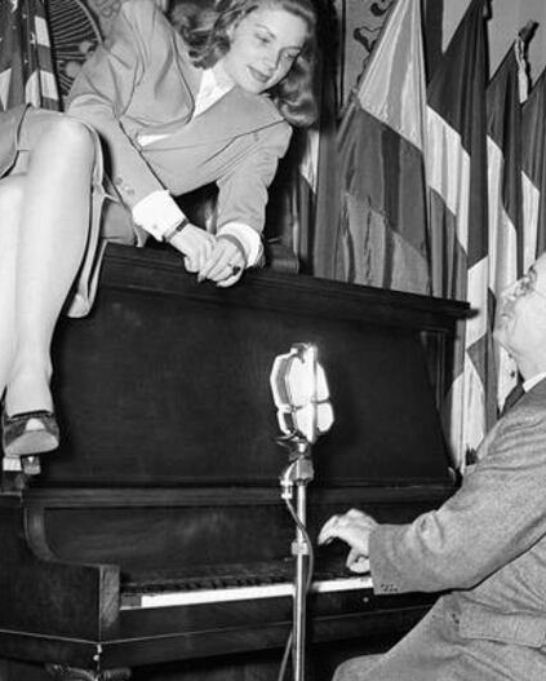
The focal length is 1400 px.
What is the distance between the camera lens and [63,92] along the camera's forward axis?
5.33 metres

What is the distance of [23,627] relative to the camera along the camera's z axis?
9.07 ft

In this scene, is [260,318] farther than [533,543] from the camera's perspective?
Yes

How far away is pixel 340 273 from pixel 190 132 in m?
1.85

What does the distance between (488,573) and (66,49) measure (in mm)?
3199

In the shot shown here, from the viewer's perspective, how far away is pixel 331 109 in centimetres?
542

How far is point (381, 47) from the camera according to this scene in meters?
5.39

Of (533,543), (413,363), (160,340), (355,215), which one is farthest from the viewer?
(355,215)

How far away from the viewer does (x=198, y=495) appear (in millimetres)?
3101

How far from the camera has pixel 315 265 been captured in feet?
17.2

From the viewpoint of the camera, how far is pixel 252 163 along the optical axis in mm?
3587

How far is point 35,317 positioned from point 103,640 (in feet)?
2.13

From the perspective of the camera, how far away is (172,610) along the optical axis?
274 centimetres

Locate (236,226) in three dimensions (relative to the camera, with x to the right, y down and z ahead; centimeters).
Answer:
(-8, -26, 331)

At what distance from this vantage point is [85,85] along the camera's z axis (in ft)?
11.1

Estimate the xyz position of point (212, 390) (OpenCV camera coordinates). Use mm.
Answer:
(-145, 121, 3349)

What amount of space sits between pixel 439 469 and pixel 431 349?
0.38 m

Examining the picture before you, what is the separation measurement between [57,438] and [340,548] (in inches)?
36.4

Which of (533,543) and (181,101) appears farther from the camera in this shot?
(181,101)

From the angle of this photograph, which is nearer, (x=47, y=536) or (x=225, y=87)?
(x=47, y=536)

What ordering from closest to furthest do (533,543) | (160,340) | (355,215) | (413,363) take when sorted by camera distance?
(533,543)
(160,340)
(413,363)
(355,215)

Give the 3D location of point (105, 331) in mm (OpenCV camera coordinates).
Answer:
(-373, -19, 3142)

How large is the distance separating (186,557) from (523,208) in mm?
2911
